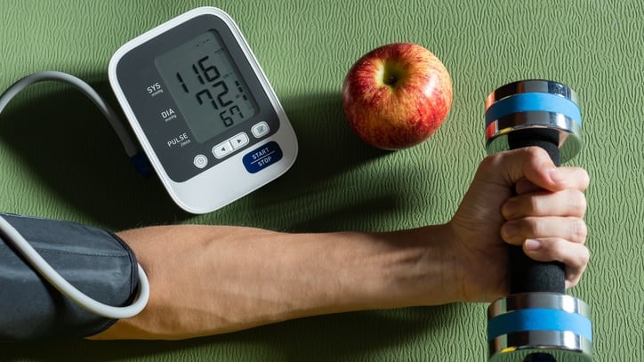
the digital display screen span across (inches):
2.0
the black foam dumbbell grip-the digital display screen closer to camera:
black foam dumbbell grip
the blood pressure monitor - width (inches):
4.0
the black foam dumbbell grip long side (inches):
3.9
